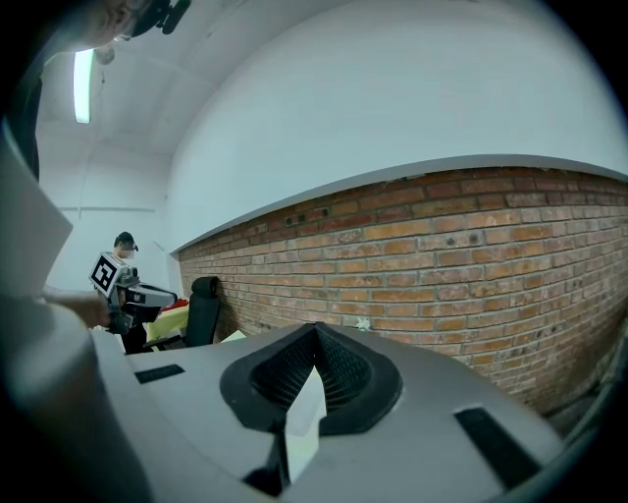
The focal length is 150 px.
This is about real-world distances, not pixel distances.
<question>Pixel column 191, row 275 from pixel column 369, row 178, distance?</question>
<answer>2097 mm</answer>
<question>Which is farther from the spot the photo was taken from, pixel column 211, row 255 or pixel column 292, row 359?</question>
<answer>pixel column 211, row 255</answer>
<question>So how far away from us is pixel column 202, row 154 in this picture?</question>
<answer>931 mm</answer>
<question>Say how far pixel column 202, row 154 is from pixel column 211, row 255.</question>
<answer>880 mm</answer>
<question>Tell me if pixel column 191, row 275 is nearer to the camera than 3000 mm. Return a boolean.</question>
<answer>true</answer>
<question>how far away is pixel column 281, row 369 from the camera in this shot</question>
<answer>65 mm</answer>
